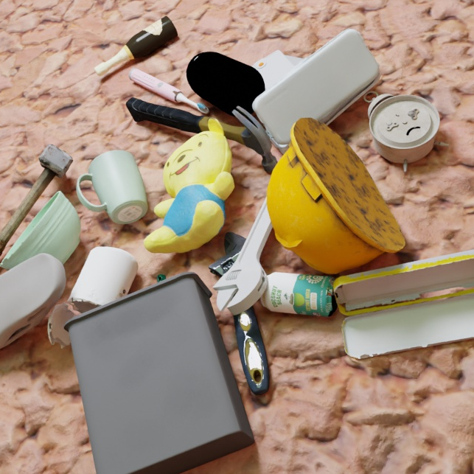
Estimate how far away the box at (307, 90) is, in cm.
107.8
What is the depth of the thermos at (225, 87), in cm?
118.3
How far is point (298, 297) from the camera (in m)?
0.900
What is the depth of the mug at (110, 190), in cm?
111.8
